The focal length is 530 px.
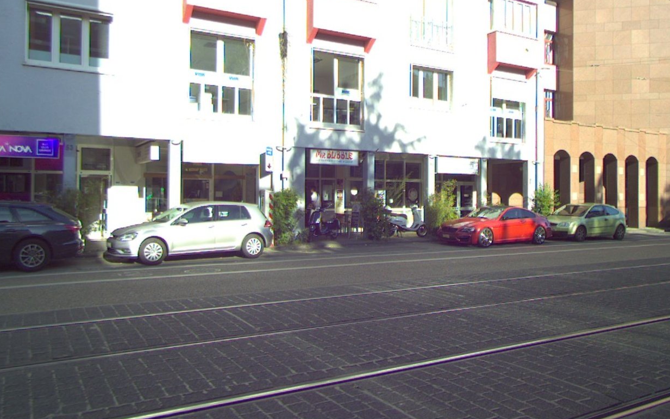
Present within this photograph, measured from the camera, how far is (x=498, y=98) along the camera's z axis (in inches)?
1004

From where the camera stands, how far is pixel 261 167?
17030 millimetres

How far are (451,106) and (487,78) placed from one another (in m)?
2.45

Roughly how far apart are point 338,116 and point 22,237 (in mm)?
12390

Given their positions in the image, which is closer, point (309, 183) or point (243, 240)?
point (243, 240)

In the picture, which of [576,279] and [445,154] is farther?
[445,154]

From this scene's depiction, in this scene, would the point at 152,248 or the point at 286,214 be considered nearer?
the point at 152,248

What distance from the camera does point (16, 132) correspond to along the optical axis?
13700 millimetres

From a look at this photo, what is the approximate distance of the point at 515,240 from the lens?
20043 millimetres

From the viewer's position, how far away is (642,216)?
95.5 feet

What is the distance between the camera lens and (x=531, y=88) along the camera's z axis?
23407mm

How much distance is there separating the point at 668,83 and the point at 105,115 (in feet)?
93.7

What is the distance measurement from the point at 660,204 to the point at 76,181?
28086mm

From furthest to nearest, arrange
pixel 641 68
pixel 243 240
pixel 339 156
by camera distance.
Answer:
pixel 641 68 > pixel 339 156 > pixel 243 240

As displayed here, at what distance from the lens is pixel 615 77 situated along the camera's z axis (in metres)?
29.2

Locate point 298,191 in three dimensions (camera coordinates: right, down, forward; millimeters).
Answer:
(-1223, -579, 17683)

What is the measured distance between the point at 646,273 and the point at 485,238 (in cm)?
830

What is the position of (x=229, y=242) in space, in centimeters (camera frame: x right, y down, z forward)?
(-275, 81, 1394)

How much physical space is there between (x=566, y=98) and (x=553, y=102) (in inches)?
32.6

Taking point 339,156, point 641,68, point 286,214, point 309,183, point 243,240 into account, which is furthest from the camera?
point 641,68

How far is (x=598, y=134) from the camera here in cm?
2581

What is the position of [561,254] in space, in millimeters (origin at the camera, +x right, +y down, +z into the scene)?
(6123, 1169, 14607)

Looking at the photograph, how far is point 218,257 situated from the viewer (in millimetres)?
14023
